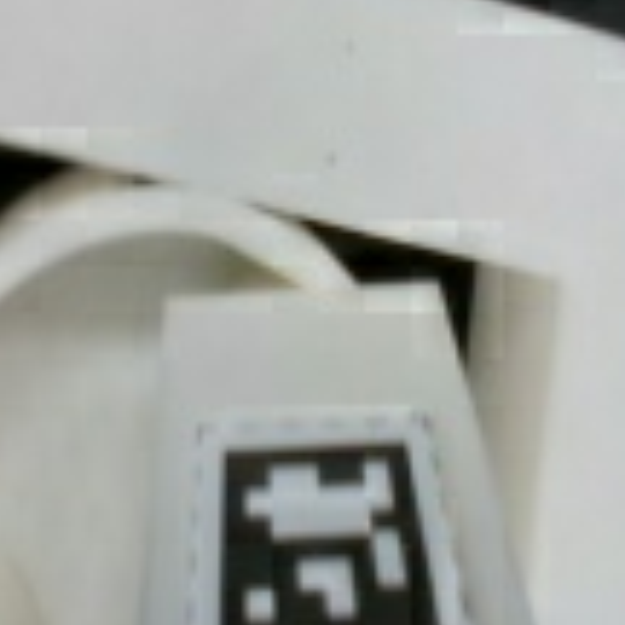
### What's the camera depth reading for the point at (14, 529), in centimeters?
14 centimeters

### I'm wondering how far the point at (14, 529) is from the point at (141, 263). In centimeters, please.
3 centimeters

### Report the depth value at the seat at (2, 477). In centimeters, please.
14 centimeters

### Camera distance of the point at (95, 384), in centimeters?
14 centimeters

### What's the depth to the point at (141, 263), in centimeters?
14 centimeters

